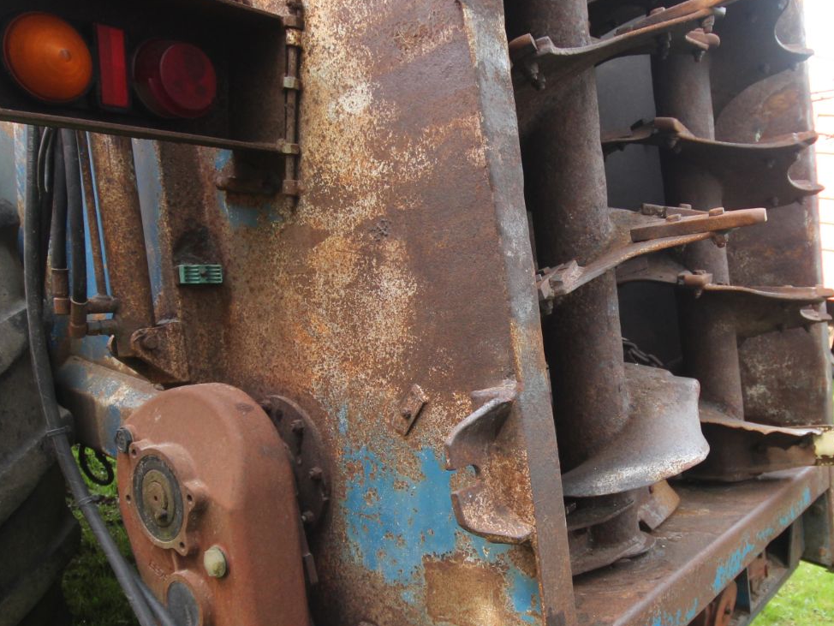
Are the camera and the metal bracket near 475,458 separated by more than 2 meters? No
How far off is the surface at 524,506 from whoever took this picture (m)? 1.28 meters
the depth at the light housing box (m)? 1.26 meters
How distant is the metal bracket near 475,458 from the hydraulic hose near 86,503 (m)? 0.72 meters
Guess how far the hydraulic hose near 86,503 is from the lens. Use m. 1.61 meters
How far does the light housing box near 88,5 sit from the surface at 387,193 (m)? 0.44 meters
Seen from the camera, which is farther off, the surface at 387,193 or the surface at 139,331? The surface at 139,331
